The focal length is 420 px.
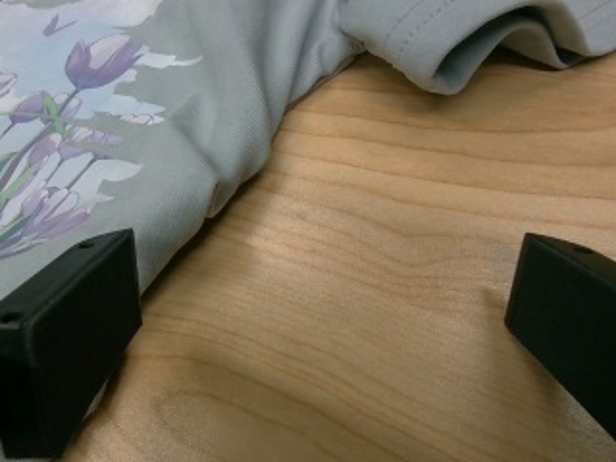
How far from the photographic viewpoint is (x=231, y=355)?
0.350ft

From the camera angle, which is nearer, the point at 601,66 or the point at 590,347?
the point at 590,347

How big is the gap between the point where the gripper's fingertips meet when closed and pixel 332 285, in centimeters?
0.8

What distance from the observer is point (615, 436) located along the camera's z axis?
0.227ft

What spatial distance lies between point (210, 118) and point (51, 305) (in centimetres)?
9.3

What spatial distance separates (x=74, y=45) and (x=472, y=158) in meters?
0.171

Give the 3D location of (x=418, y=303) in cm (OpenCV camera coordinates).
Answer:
(2.8, 1.8, 10.8)

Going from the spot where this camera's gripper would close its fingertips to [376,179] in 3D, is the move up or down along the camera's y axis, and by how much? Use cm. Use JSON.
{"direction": "up", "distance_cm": 2.4}

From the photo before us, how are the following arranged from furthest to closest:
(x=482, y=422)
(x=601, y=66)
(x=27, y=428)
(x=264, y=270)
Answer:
(x=601, y=66), (x=264, y=270), (x=482, y=422), (x=27, y=428)

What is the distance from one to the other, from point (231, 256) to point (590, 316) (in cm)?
8.5

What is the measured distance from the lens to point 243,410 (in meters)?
0.100

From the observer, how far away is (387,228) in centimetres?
11.9

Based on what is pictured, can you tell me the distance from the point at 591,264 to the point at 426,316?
40 mm

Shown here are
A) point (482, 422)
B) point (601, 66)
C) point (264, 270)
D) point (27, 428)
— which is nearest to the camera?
point (27, 428)

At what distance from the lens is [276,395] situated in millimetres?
101

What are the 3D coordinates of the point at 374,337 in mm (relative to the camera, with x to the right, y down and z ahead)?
(16, 27, 105)

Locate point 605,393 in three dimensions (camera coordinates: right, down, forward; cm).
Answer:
(4.8, 2.6, 7.1)

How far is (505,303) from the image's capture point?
0.348 feet

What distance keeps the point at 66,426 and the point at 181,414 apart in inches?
1.50

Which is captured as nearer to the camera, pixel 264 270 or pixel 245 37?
pixel 264 270

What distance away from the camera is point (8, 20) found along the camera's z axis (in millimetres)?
195

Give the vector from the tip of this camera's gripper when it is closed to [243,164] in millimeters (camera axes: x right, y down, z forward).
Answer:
(-20, -28, 10)

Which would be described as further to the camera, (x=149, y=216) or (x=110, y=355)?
(x=149, y=216)

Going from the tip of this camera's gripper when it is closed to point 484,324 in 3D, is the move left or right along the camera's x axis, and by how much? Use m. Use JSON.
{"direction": "right", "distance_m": 0.041}

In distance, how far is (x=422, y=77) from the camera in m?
0.117

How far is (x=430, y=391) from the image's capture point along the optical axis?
3.86 inches

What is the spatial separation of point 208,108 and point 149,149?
25 millimetres
